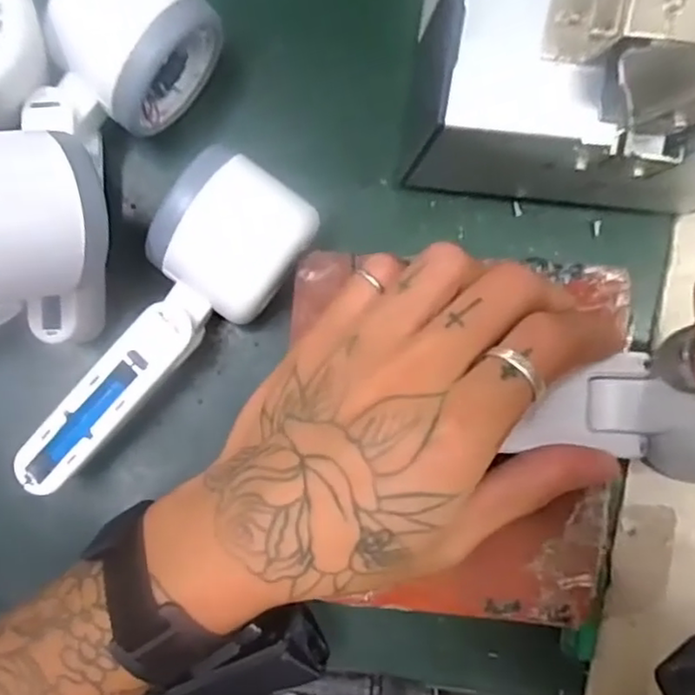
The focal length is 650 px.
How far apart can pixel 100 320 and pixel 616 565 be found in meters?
0.262

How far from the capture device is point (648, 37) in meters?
0.224

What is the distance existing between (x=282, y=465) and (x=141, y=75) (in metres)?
0.163

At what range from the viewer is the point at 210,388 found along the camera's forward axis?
0.310 m

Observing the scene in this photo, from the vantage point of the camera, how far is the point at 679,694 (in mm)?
226

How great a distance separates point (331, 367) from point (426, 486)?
52 mm

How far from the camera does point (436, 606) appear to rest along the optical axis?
27.3cm

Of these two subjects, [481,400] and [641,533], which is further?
[641,533]

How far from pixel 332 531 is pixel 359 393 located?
0.047 metres

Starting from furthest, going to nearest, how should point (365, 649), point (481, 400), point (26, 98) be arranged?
point (365, 649) > point (26, 98) > point (481, 400)

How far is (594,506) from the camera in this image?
0.919 ft

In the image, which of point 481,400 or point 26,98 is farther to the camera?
point 26,98

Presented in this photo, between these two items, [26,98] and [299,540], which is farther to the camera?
[26,98]

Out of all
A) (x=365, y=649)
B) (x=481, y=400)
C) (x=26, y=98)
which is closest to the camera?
(x=481, y=400)

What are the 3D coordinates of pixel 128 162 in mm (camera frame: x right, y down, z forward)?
(-106, -86, 308)

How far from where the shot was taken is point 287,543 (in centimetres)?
21.9

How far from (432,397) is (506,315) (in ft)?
0.124

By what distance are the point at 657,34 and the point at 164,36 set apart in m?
0.166

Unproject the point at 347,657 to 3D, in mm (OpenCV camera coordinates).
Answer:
(-1, 150, 305)

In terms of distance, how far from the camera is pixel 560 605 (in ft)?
0.907

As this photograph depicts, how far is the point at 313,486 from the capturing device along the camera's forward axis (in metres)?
0.219

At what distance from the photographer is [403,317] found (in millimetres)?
232

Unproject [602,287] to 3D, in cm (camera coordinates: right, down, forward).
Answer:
(9.5, -2.0, 28.4)
